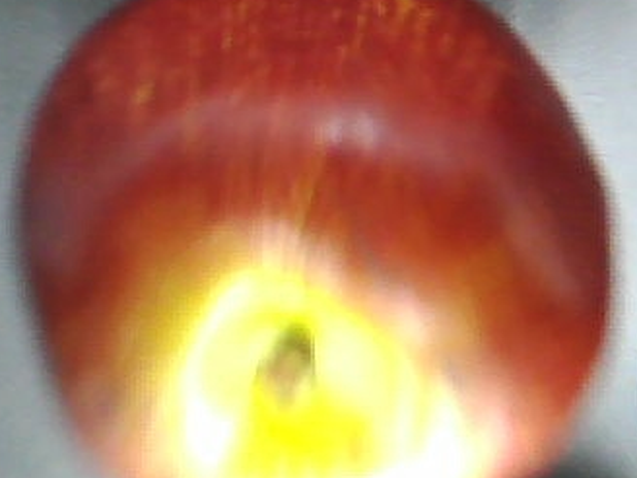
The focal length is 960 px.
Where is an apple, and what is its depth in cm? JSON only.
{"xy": [317, 228], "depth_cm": 10.2}
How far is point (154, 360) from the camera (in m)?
0.105
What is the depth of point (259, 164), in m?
0.104
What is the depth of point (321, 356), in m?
0.105
